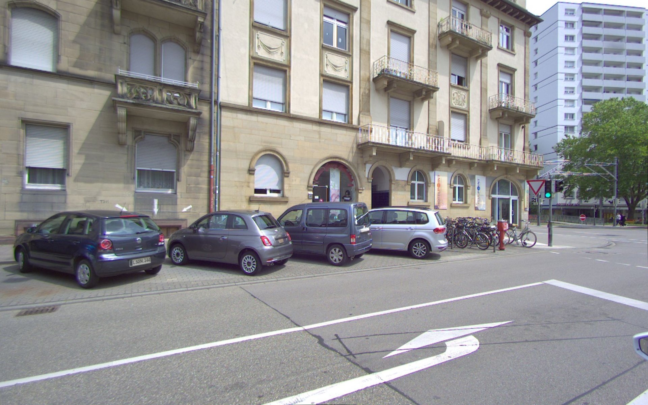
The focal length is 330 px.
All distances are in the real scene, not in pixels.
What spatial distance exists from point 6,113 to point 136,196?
169 inches

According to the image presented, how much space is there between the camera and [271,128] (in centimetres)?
1489

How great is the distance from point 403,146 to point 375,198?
10.9 ft

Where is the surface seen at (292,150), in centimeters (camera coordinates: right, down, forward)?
(-158, -243, 1533)

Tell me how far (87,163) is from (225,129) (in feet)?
16.3

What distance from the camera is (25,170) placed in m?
11.0

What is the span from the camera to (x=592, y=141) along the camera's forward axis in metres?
60.8

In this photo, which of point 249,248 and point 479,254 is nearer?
point 249,248

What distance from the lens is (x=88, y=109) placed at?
11.5 m

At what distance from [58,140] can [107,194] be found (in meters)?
2.23

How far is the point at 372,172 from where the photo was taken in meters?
19.8

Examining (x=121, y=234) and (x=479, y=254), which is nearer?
(x=121, y=234)

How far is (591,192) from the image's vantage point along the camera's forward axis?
6292 centimetres

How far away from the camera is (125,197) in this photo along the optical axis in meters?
12.0

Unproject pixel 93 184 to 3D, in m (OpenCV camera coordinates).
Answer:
(-8.09, -0.67, 11.53)

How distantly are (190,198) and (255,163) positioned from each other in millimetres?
3124

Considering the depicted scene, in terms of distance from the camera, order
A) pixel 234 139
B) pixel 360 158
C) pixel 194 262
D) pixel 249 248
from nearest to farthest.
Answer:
pixel 249 248 < pixel 194 262 < pixel 234 139 < pixel 360 158

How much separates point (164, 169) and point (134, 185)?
1.33 m

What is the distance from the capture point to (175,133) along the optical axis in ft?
42.4

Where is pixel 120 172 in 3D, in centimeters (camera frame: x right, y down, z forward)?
(-739, -113, 1194)

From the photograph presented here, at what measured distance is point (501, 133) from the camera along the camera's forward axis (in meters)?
24.1

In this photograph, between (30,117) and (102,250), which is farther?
(30,117)

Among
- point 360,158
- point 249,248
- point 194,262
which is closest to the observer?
point 249,248
